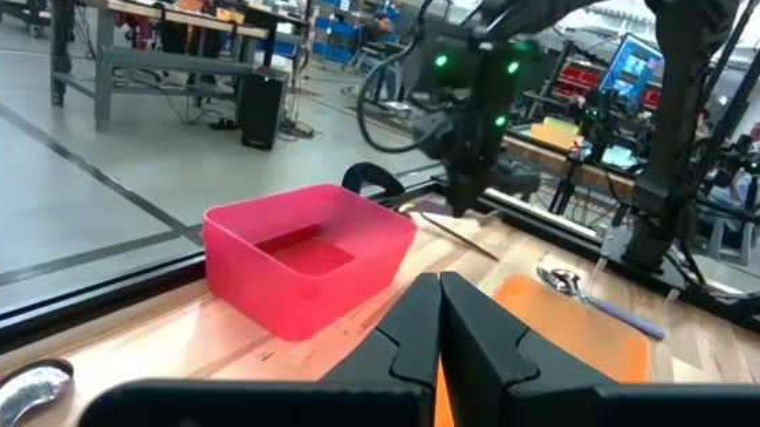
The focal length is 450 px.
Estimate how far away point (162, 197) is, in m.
2.379
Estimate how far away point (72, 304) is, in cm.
30.0
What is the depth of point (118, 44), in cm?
318.4
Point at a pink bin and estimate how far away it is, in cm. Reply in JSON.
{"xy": [310, 256], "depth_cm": 47.5}
